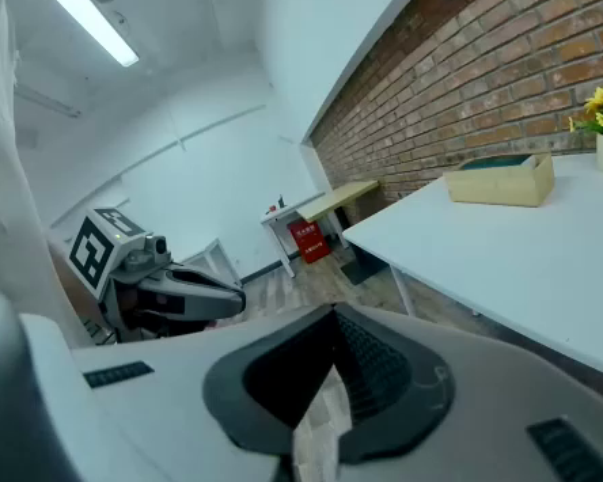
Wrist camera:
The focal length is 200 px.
> Depth of pixel (421, 82) from the viewer? No need to be exact.
approximately 0.61 metres
> Along the optical axis, what's the offset from pixel (340, 399) to pixel (269, 23)? No need to be exact.
approximately 0.50 metres
> What's the camera's distance to pixel (364, 257)? No need to be exact.
approximately 1.80 metres
> At what distance from the camera does pixel (505, 125) appear? No need to be exact.
approximately 0.40 metres
